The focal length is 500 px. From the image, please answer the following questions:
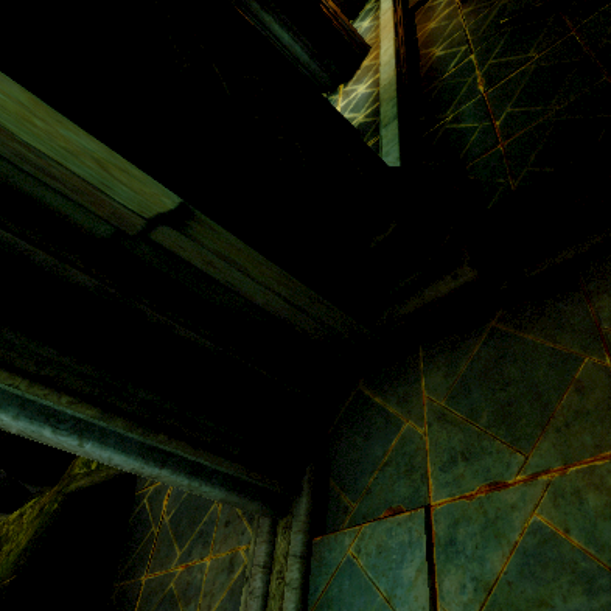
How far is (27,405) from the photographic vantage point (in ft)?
8.50

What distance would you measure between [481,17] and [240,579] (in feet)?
24.7

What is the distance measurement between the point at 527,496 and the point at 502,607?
1.48 feet

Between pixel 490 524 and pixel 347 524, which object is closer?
pixel 490 524

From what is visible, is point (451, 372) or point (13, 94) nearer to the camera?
point (13, 94)

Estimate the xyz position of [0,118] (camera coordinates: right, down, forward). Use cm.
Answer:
(-125, -79, 224)

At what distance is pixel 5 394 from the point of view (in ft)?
8.36

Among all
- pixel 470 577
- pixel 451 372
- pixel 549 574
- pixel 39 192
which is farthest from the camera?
pixel 451 372

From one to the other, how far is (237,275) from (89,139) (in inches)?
38.7

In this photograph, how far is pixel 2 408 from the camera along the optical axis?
8.26 ft

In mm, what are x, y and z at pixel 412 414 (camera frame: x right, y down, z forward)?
(677, 657, 3051)

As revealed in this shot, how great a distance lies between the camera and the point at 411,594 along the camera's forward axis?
8.02ft

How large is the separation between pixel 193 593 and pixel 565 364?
12.4ft

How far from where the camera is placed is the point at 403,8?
8842 mm

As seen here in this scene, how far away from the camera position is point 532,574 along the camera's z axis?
208 centimetres

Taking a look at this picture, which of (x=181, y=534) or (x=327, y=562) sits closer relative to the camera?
(x=327, y=562)

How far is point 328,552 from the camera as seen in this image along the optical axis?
2.96m

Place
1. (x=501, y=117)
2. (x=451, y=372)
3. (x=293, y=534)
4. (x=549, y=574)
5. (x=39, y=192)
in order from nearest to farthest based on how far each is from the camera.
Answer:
(x=549, y=574) → (x=39, y=192) → (x=451, y=372) → (x=293, y=534) → (x=501, y=117)

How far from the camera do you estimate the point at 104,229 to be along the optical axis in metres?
2.68

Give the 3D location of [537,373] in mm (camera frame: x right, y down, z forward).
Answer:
(1221, 356, 2488)

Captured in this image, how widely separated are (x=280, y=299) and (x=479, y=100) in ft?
13.7

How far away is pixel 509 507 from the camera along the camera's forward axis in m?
2.29

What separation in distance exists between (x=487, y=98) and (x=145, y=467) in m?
5.15
